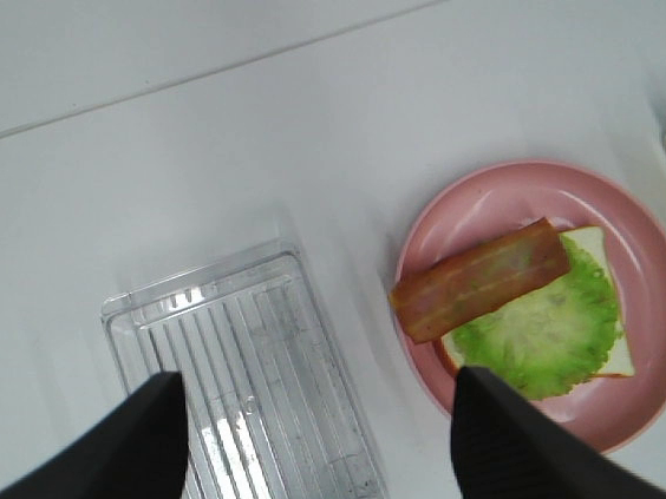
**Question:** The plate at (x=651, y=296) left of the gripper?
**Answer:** No

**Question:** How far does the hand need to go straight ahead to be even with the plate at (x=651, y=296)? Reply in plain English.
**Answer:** Approximately 283 millimetres.

